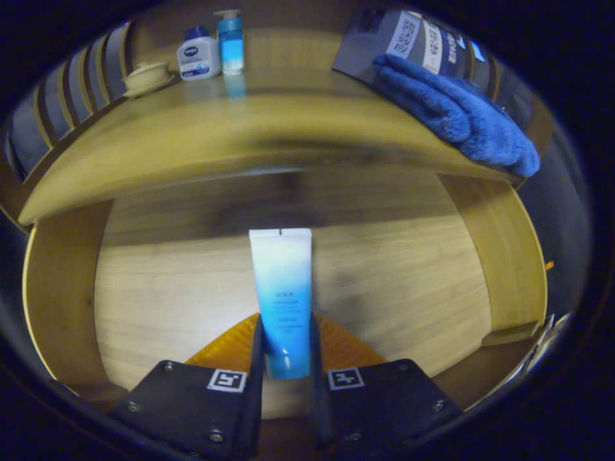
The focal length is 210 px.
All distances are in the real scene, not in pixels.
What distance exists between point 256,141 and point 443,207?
259 mm

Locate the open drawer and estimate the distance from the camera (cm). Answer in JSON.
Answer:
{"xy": [161, 301], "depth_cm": 15.1}

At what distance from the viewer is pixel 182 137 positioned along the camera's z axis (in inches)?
4.00

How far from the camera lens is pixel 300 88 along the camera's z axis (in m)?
0.17

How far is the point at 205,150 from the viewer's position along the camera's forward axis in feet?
0.31

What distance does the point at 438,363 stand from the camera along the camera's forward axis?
13.8cm

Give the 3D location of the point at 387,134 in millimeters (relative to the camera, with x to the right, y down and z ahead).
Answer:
(58, -78, 126)

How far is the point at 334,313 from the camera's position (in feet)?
0.53

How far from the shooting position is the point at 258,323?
0.405 feet

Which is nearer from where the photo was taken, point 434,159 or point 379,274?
point 434,159

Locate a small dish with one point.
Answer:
(147, 77)

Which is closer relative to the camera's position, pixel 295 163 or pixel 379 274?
pixel 295 163

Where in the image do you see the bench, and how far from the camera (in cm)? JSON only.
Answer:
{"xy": [232, 128], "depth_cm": 10.9}

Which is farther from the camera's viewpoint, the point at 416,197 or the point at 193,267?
the point at 416,197

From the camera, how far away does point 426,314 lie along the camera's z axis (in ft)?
0.55

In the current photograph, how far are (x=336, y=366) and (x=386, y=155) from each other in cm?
12.9

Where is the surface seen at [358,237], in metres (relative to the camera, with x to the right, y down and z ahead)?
(0.051, 0.007, 0.206)

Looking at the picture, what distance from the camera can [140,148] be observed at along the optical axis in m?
0.10

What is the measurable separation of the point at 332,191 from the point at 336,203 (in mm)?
20

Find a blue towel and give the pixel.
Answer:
(456, 115)

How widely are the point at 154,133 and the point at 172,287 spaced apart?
0.15 meters
